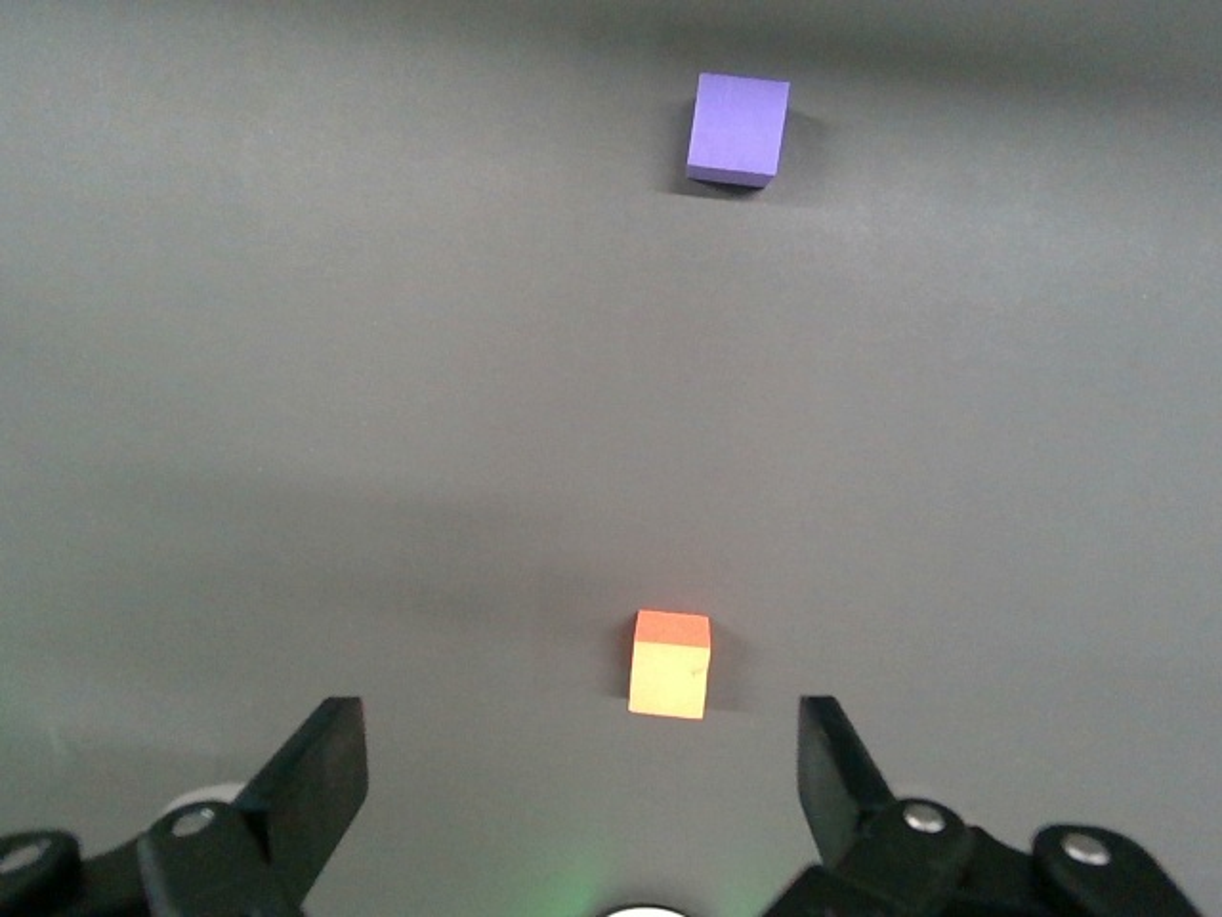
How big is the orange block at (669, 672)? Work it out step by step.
Physical span ≈ 8.3 cm
Edges: (665, 716), (675, 613)
Span in pixels = √((675 − 665)² + (716 − 613)²) = 103 px
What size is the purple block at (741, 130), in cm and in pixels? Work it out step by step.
Physical span ≈ 6.1 cm
Edges: (694, 124), (781, 136)
Span in pixels = √((781 − 694)² + (136 − 124)²) = 88 px
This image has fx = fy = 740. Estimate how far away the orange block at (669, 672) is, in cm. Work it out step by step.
Distance = focal length × physical span / span in pixels = 740 × 8.3 / 103 = 59.6 cm
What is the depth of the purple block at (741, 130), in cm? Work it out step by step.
Distance = focal length × physical span / span in pixels = 740 × 6.1 / 88 = 51.3 cm
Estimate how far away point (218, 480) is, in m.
0.649
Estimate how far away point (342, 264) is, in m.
0.601
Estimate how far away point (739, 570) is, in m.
0.624
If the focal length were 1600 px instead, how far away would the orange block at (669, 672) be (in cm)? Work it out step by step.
Distance = focal length × physical span / span in pixels = 1600 × 8.3 / 103 = 128.9 cm
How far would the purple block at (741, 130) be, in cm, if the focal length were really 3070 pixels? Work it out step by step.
Distance = focal length × physical span / span in pixels = 3070 × 6.1 / 88 = 212.8 cm
